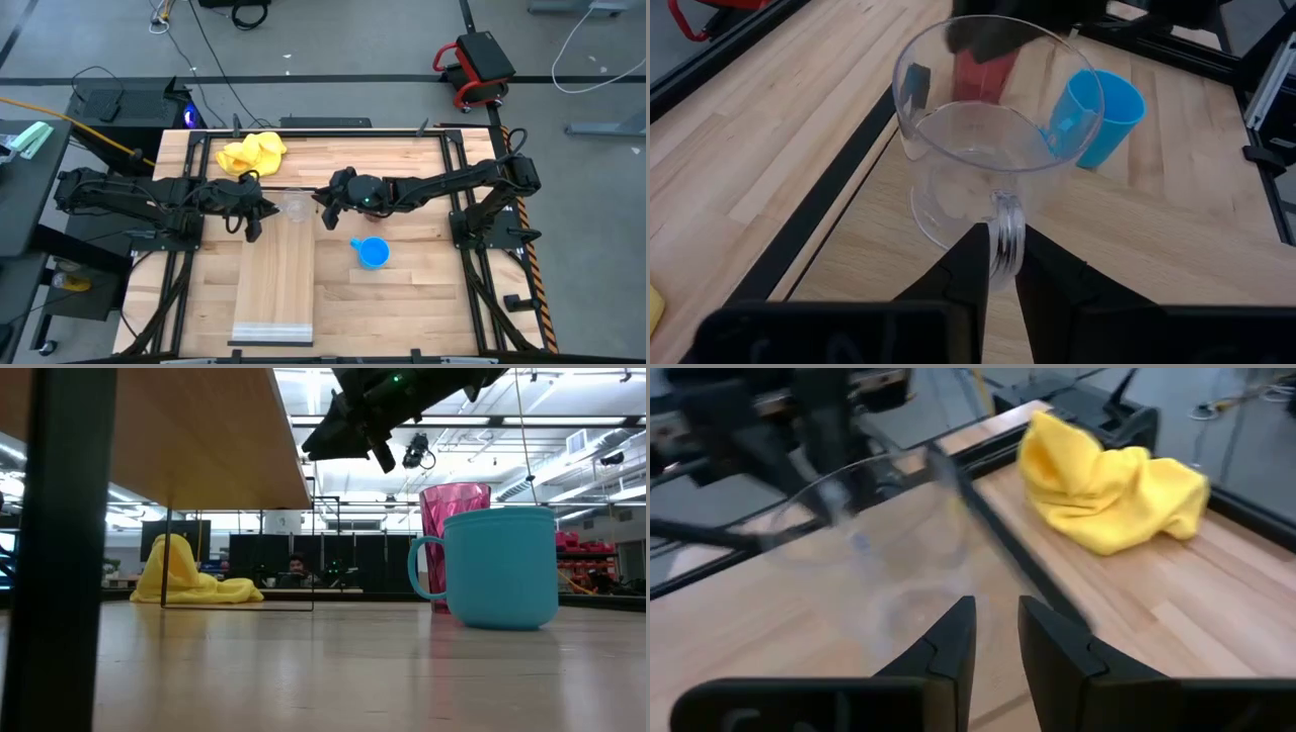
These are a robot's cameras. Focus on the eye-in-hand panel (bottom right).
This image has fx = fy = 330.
Question: Tell me the actual length of the yellow cloth at (1110, 487). Report lengths in centimetres. Leave out the unit.
Answer: 22.7

Question: Give the depth of the yellow cloth at (1110, 487) relative to the camera. Report lengths in centimetres. Leave out the unit.
Answer: 41.3

